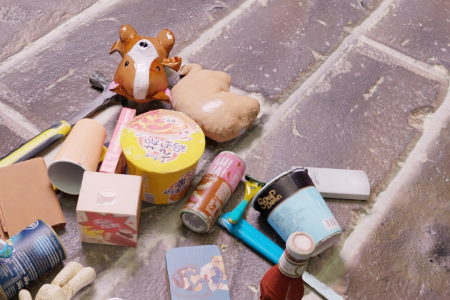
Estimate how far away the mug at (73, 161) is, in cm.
97.0
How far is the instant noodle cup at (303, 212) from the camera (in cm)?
90.8
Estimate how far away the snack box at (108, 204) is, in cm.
90.3
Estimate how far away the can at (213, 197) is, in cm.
95.6
